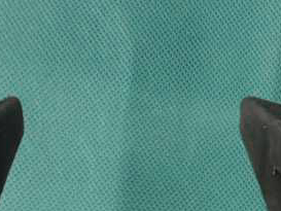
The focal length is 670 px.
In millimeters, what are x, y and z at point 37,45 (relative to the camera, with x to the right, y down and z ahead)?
(-34, -20, 220)

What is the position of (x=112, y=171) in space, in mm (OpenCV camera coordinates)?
(-9, 22, 222)

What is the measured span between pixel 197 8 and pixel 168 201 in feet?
0.217

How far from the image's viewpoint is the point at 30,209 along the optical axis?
217 millimetres

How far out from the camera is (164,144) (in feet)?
0.739

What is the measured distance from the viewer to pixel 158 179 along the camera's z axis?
0.736ft

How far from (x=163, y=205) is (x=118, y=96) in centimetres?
3.9

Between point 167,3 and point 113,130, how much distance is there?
0.047 m

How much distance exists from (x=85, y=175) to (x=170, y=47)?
0.169 feet

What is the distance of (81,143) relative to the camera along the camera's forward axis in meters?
0.221

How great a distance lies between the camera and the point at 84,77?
222 millimetres

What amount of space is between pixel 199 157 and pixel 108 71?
4.2cm

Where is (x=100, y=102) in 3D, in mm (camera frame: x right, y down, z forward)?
(-13, -1, 222)

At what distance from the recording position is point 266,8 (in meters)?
0.233

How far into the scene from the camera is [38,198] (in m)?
0.218

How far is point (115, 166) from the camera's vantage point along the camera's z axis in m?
0.222

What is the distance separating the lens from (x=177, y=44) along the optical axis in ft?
0.746
